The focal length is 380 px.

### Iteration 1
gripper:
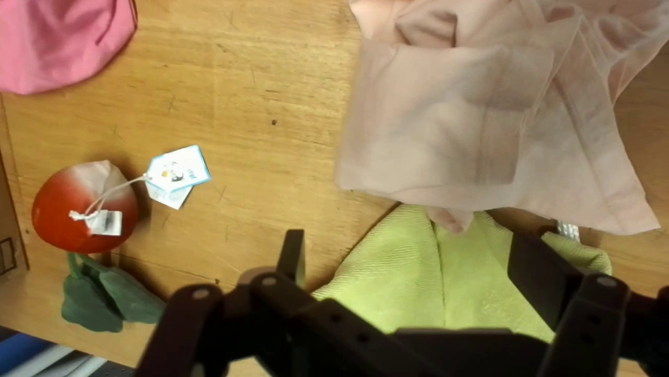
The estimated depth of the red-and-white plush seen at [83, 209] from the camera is 0.293 meters.

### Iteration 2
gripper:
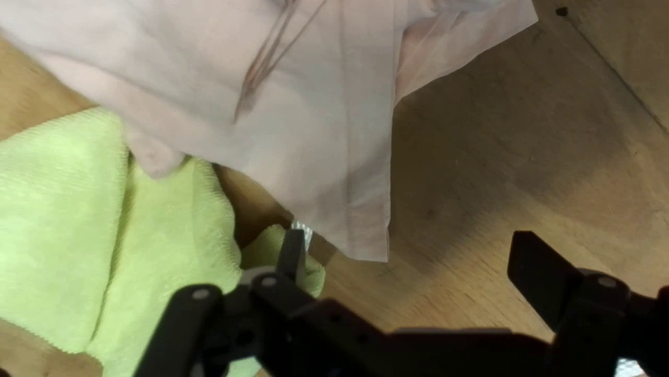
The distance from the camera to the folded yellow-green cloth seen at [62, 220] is 0.191 meters.
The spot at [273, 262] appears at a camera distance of 0.206 meters.
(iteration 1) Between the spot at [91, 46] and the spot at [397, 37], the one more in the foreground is the spot at [397, 37].
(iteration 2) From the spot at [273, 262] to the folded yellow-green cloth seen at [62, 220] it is 0.106 meters.

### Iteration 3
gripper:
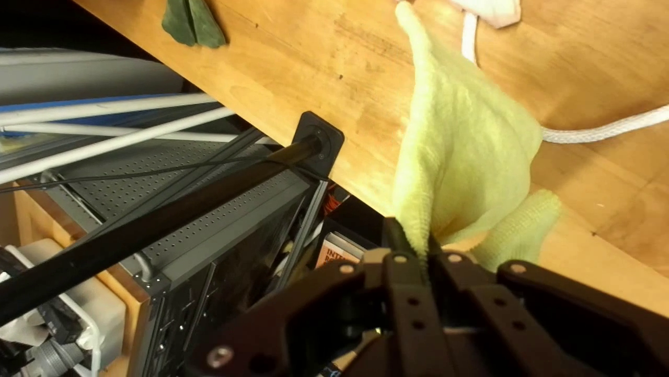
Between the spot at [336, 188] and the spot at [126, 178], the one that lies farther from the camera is the spot at [336, 188].

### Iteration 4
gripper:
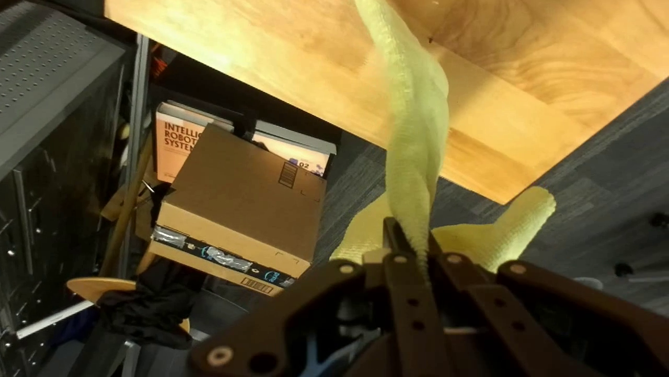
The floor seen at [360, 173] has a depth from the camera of 1.700 meters.
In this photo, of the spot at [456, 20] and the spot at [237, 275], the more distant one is the spot at [237, 275].
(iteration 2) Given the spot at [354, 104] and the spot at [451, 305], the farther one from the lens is the spot at [451, 305].
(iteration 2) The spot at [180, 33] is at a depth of 0.124 meters.
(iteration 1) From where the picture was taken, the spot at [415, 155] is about 0.223 meters away.
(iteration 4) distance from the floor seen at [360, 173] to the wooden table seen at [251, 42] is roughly 1.297 meters
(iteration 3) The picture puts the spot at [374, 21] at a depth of 0.473 meters.
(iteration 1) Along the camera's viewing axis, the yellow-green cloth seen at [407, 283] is 0.299 meters out.
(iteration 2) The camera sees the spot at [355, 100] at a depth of 0.161 meters.
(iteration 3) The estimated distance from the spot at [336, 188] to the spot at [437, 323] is 1.516 meters.
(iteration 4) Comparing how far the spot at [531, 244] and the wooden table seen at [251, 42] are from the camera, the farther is the spot at [531, 244].
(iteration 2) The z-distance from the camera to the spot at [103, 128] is 0.180 meters.
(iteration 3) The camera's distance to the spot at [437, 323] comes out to 0.089 meters.
